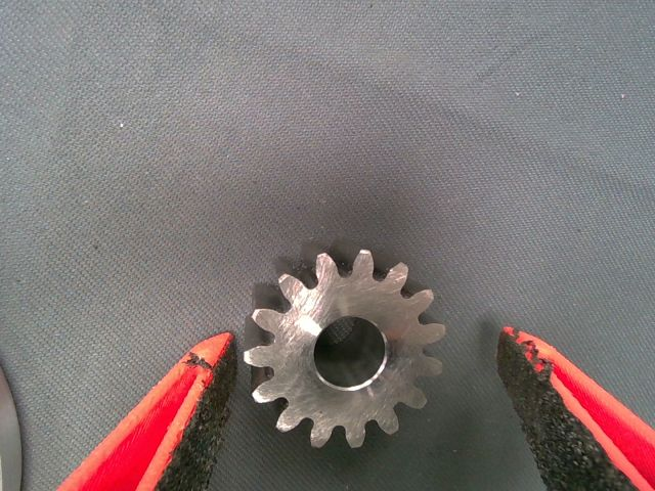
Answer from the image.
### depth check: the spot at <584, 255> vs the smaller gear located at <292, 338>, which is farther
the spot at <584, 255>

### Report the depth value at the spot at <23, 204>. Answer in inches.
3.3 inches

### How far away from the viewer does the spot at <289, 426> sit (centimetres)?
8.9 centimetres

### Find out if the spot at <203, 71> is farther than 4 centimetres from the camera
yep

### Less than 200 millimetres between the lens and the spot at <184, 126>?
yep

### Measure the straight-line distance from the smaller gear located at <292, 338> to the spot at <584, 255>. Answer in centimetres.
8.9 centimetres

